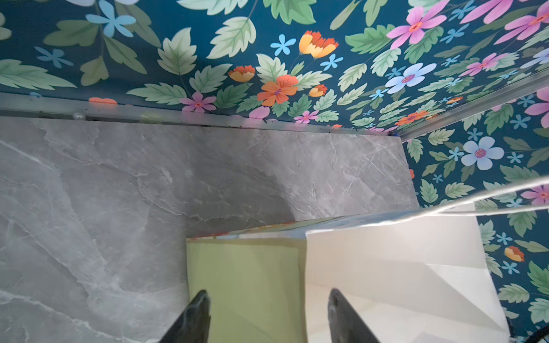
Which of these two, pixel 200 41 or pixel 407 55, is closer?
pixel 200 41

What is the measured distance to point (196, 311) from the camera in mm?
76

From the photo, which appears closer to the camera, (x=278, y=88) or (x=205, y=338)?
(x=205, y=338)

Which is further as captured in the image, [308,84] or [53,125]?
[308,84]

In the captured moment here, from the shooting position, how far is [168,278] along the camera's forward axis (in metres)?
0.28

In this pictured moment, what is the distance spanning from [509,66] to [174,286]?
0.75 meters

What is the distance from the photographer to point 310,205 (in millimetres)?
453

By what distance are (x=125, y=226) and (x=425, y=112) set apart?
2.542ft

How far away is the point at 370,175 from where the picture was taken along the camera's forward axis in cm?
59.8

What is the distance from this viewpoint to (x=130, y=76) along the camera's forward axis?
278 mm

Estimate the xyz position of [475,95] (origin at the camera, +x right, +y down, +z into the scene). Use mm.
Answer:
(541, -190, 589)

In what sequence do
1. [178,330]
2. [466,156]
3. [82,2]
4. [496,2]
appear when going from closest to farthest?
[178,330]
[82,2]
[496,2]
[466,156]

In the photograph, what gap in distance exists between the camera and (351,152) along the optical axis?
57.5 cm

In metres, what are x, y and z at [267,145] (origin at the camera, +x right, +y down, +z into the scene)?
(-0.015, -0.047, 0.431)

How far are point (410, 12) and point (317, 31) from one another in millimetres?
123

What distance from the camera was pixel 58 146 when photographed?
25.8 centimetres

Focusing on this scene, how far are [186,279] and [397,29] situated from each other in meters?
0.44

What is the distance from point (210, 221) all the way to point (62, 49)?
0.25m

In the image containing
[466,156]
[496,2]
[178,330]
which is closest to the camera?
[178,330]

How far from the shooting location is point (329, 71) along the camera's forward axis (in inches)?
14.25

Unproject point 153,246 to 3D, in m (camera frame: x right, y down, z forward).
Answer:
(-0.164, 0.096, 0.284)

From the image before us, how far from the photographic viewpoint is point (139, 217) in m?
0.28
